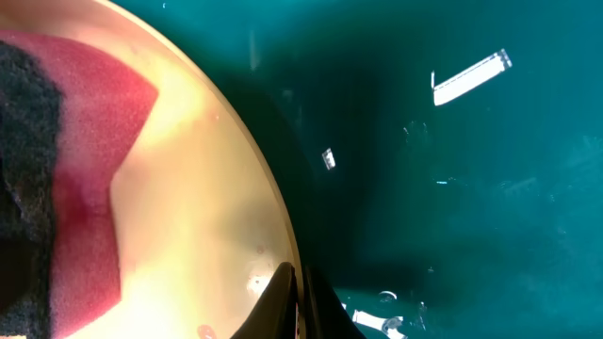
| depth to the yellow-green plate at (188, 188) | 0.11 metres |
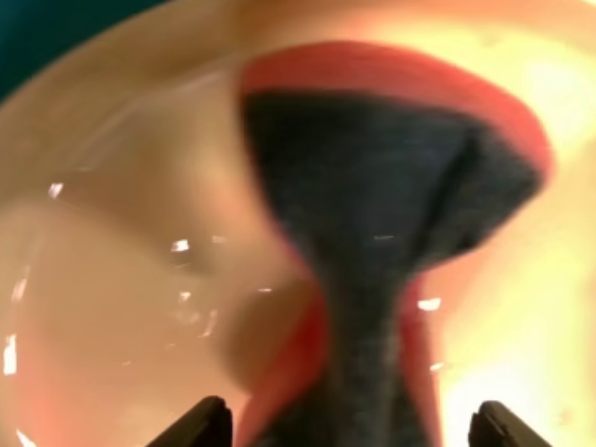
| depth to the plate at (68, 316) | 0.12 metres |
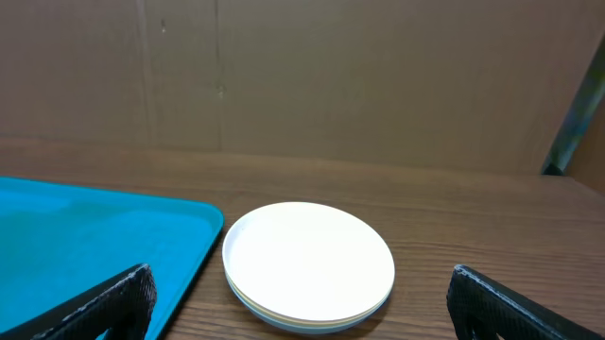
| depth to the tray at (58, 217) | 0.40 metres |
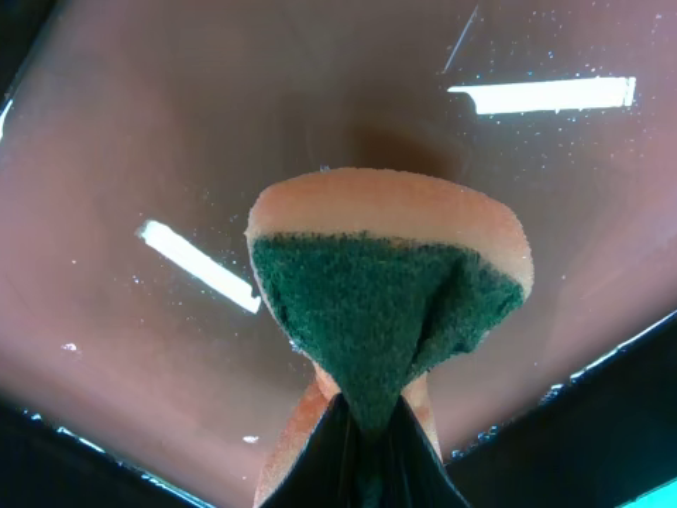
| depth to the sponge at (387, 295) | 0.08 metres |
